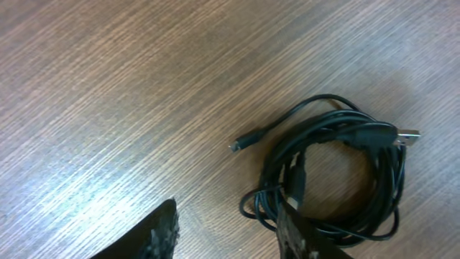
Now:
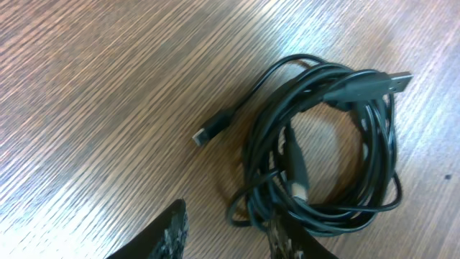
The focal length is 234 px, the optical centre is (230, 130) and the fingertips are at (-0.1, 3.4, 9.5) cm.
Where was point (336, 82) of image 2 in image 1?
[348, 128]
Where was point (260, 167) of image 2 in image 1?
[269, 180]
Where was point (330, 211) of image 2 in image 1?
[323, 227]
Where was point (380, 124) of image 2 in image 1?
[390, 168]
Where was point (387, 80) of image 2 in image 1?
[394, 134]
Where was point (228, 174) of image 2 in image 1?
[250, 177]
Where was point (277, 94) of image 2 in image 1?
[299, 126]
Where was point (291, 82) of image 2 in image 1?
[314, 119]
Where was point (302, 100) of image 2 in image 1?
[321, 135]
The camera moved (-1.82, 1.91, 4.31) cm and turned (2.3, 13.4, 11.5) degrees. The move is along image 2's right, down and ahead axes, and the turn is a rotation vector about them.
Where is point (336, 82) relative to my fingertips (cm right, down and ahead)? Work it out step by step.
In image 1: (348, 128)
Lens distortion: small
Corrected for the turn = (348, 128) rotated by (-2.3, -13.4, -11.5) degrees = (284, 121)
Disparity in x = 284 - 336 = -52 px
Pixels from centre = 284 - 230 = 54 px
Depth = (focal length * move right - pixels from centre * move ahead) / disparity = (234 * (-1.82) - 54 * 4.31) / (-52) = (-425.88 - 232.74) / (-52) = -658.62 / (-52) = 12.7 cm
Right of the camera = (x - centre x) * depth / focal length = (336 - 230) * 12.7 / 234 = 5.8 cm
Down from the camera = (y - centre y) * depth / focal length = (82 - 130) * 12.7 / 234 = -2.6 cm
Offset = (right, down, depth) - fingertips = (5.8, -2.6, 12.7) - (-0.1, 3.4, 9.5) = (5.9, -6.0, 3.2) cm
Is that point where the fingertips would close? no
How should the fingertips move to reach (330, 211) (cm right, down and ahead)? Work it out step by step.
In image 1: (323, 227)
Lens distortion: small
Corrected for the turn = (323, 227) rotated by (-2.3, -13.4, -11.5) degrees = (282, 217)
Disparity in x = 282 - 330 = -48 px
Pixels from centre = 282 - 230 = 52 px
Depth = (focal length * move right - pixels from centre * move ahead) / disparity = (234 * (-1.82) - 52 * 4.31) / (-48) = (-425.88 - 224.12) / (-48) = -650 / (-48) = 13.5 cm
Right of the camera = (x - centre x) * depth / focal length = (330 - 230) * 13.5 / 234 = 5.8 cm
Down from the camera = (y - centre y) * depth / focal length = (211 - 130) * 13.5 / 234 = 4.7 cm
Offset = (right, down, depth) - fingertips = (5.8, 4.7, 13.5) - (-0.1, 3.4, 9.5) = (5.9, 1.3, 4.0) cm
Is that point where the fingertips would close? no
